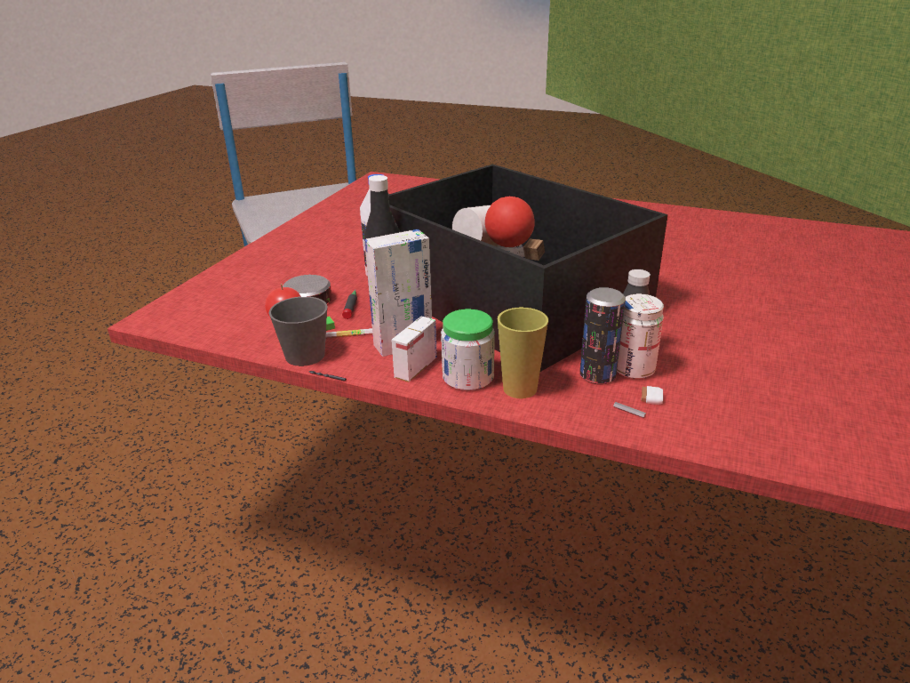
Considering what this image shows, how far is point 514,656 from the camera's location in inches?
52.76

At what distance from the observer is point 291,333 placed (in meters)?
1.024

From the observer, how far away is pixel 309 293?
3.943ft

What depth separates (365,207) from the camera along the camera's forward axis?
1264 millimetres

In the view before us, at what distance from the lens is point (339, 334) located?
113.3cm

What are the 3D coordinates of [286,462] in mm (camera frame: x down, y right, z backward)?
(321, -446, -1841)

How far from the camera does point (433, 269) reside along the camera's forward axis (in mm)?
1144

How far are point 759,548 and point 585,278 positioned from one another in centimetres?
91.6

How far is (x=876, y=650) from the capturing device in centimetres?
134.0

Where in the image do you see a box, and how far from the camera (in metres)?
[414,349], 1.011 metres

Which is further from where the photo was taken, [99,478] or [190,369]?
[190,369]

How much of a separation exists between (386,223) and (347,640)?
82.6 centimetres

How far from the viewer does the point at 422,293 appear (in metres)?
1.062

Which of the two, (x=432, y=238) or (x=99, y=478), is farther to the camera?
(x=99, y=478)

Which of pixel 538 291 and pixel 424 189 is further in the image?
pixel 424 189

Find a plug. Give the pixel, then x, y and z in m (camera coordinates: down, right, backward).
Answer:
(652, 395), at (0.074, 0.274, -0.964)

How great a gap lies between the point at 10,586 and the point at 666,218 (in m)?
1.539

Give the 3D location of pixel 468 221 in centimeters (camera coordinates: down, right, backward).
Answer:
(-20.5, 2.4, -119.3)

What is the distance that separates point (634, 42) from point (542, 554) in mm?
4154
